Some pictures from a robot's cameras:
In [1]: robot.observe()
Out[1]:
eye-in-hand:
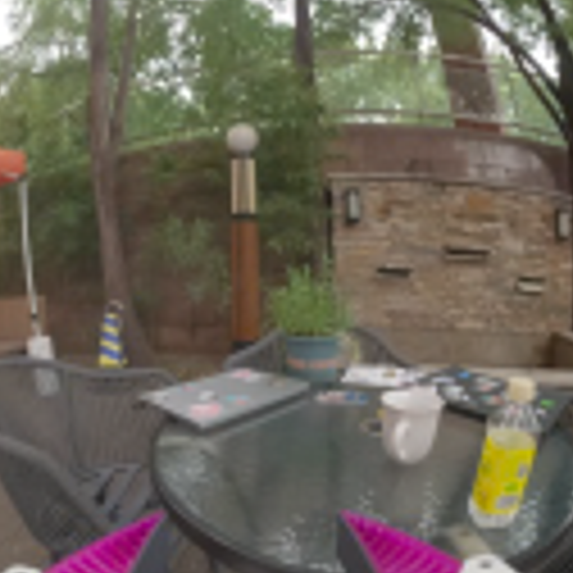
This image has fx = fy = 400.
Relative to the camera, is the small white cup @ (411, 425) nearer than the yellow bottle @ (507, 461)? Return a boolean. false
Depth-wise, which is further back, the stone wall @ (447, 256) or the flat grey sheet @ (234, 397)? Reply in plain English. Comparing how far the stone wall @ (447, 256) and the flat grey sheet @ (234, 397) are from the camera, the farther is the stone wall.
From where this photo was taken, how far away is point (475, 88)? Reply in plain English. Along the camera's viewing axis, point (475, 88) is 325 cm out.
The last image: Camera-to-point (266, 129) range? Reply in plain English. The z-distance from the camera to point (266, 129) is 333 cm.
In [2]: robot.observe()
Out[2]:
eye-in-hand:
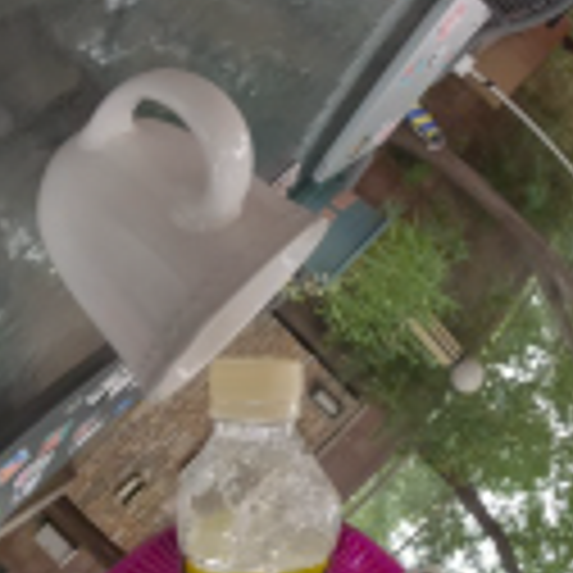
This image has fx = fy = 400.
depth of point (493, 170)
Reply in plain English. Point (493, 170) lies at roughly 309 cm from the camera.
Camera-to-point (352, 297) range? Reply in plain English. Along the camera's viewing axis, point (352, 297) is 54 cm out.
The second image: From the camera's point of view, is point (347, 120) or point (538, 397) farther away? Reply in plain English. Between point (538, 397) and point (347, 120), the greater distance from the camera belongs to point (538, 397).
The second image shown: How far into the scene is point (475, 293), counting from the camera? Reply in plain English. The camera is separated from point (475, 293) by 305 cm.
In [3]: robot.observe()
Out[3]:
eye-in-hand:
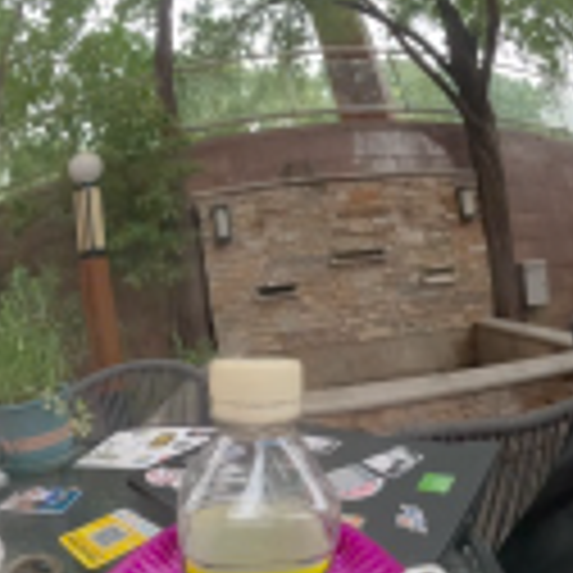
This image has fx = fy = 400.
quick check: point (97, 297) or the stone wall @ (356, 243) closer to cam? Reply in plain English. Comparing point (97, 297) and the stone wall @ (356, 243), the smaller distance from the camera belongs to point (97, 297).
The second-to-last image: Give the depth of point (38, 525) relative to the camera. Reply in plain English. Point (38, 525) is at a depth of 246 cm.
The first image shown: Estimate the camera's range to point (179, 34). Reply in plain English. The distance from the camera to point (179, 34) comes out to 334 cm.
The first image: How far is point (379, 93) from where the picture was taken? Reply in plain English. Looking through the camera, point (379, 93) is about 342 cm away.
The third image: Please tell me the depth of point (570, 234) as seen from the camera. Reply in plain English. Point (570, 234) is at a depth of 307 cm.
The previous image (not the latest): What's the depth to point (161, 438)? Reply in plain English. In camera coordinates, point (161, 438) has a depth of 284 cm.
